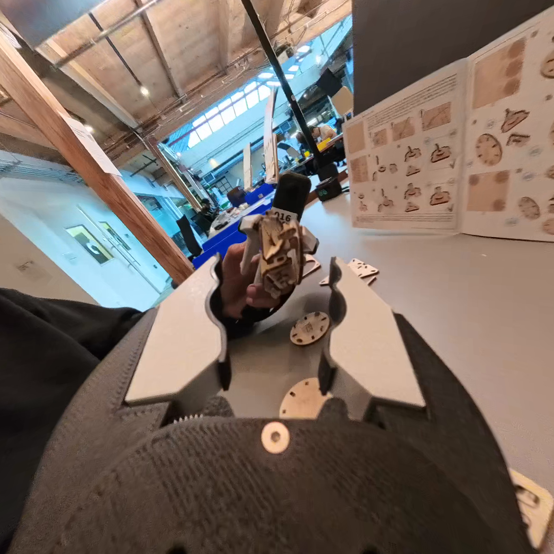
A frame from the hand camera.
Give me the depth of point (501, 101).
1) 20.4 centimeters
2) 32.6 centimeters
1

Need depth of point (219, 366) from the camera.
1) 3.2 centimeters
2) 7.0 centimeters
2

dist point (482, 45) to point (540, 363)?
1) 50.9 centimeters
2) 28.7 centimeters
2

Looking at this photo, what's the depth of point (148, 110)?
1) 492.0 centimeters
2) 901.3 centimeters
1

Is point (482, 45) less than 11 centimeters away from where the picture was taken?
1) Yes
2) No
2

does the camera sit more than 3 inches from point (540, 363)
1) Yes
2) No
1

